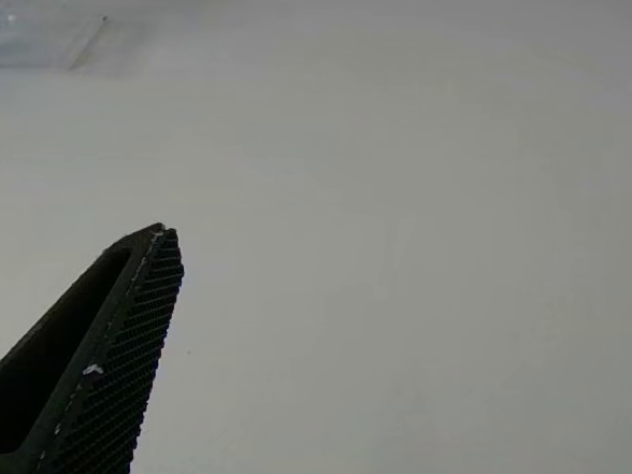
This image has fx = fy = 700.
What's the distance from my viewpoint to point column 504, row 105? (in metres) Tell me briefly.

From the viewpoint of this photo, point column 504, row 105 is 0.451 metres away.

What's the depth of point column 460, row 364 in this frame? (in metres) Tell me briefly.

Along the camera's viewing axis, point column 460, row 364 is 0.289 metres out.

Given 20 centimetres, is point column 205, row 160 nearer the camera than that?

No.

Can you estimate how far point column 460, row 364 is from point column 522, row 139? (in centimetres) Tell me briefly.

Between point column 522, row 139 and point column 460, row 364, the distance is 18.6 centimetres.

